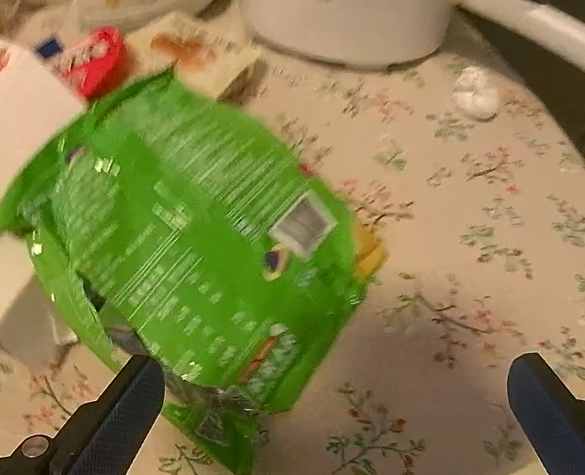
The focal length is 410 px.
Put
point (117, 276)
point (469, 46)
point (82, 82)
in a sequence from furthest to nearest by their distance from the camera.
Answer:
point (469, 46) > point (82, 82) > point (117, 276)

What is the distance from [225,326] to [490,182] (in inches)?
8.43

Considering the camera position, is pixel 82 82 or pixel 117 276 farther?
pixel 82 82

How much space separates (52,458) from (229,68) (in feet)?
0.896

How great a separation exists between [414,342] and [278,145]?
127mm

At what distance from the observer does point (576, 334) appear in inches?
8.09

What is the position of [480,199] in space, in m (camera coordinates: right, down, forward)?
(0.129, -0.027, 0.264)

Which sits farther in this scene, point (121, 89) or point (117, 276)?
point (121, 89)

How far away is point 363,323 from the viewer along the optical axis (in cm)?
21.2

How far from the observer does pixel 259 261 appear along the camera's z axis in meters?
0.190

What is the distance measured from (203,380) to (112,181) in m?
0.098

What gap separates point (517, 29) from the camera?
278mm

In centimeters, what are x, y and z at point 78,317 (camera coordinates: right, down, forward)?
(-9.1, 3.3, 15.6)

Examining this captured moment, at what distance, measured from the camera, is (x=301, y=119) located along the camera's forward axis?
11.92 inches

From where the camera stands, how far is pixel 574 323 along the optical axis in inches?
8.27

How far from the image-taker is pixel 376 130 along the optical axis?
0.981 ft

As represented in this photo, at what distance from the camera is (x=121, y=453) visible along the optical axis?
0.083 metres

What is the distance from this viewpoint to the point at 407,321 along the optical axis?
0.213 m

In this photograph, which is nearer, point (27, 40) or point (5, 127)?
point (5, 127)

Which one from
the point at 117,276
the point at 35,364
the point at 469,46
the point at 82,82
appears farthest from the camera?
the point at 469,46

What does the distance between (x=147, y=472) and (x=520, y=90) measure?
43.5cm

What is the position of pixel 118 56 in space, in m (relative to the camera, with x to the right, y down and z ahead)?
(-0.110, -0.110, 0.223)
